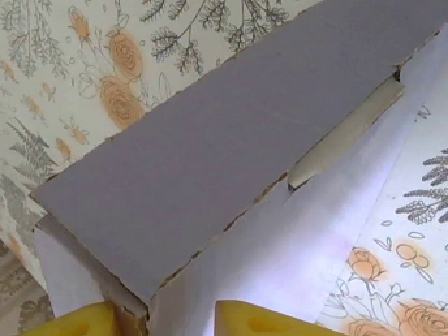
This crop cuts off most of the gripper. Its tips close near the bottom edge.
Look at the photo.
> How far is the paper box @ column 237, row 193 in front of your fingers, counting only the gripper's forward direction?
Options: 1cm | 2cm
1cm
> For the next grasp on the paper box, shift left or shift right?
Options: right | left
right
> How much do I need to move up or down, in my own frame, to center the gripper on the paper box?
Options: up 2cm | down 2cm
up 2cm
